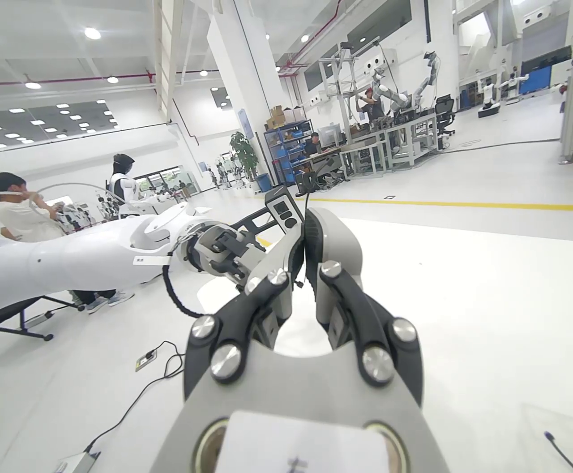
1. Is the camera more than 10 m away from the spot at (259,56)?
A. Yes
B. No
B
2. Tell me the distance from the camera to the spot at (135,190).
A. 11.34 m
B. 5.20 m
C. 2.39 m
C
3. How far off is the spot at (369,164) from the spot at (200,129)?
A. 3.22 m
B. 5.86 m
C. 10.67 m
B
